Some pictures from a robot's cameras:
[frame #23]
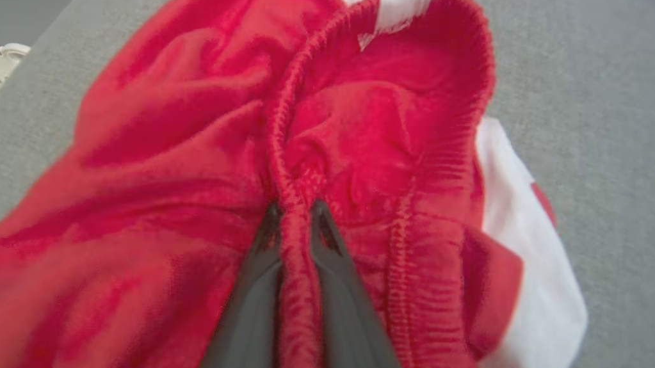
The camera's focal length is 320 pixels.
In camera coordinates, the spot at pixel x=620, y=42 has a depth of 6.1 inches.
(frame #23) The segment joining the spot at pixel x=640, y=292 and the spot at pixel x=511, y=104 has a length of 3.2 inches.
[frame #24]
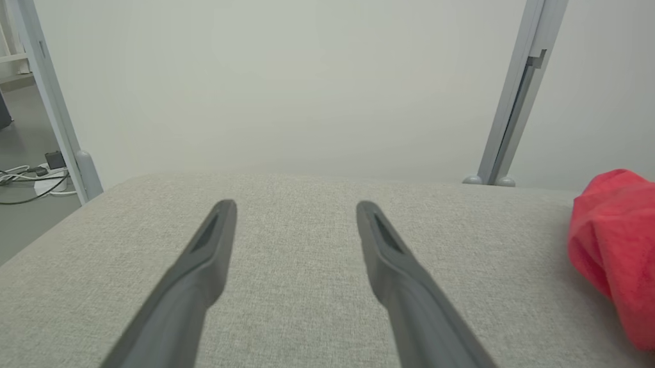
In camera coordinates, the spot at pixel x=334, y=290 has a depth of 9.4 inches.
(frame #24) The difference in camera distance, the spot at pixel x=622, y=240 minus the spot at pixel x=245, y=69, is -17.1 inches.
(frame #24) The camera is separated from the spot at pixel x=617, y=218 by 8.4 inches.
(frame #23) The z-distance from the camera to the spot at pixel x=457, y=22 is 4.9 inches.
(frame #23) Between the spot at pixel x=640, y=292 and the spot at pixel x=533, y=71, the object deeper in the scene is the spot at pixel x=533, y=71.
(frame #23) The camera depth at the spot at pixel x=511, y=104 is 5.2 inches.
